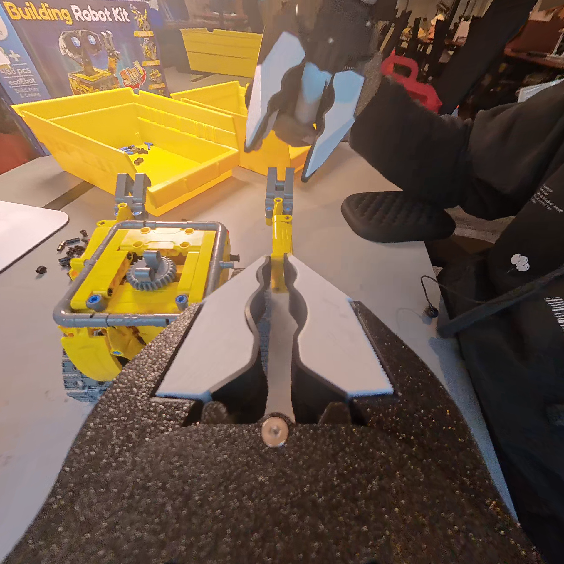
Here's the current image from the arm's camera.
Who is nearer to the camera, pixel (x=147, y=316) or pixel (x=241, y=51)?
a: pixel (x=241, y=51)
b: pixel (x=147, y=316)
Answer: b
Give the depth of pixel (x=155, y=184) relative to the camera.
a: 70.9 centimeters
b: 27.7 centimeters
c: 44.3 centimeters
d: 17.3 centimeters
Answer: c
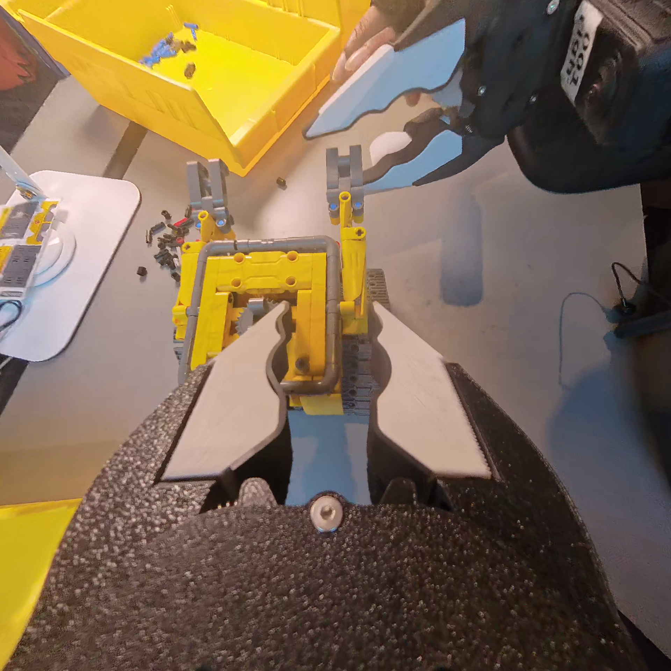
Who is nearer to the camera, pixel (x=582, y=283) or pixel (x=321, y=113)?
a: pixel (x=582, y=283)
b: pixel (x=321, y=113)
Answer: b
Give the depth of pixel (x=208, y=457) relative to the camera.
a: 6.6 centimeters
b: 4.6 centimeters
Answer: a
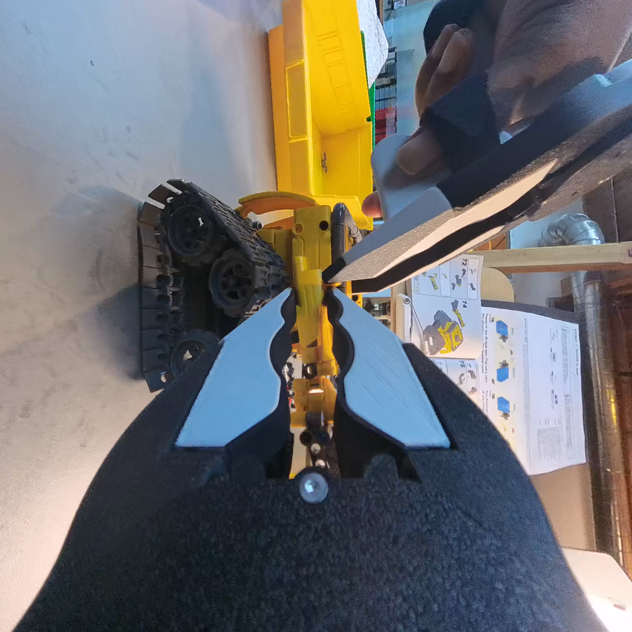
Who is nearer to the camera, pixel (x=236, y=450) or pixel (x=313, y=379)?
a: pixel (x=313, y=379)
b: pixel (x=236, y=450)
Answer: b
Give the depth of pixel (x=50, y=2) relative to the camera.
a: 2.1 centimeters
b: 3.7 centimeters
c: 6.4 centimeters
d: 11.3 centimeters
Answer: d
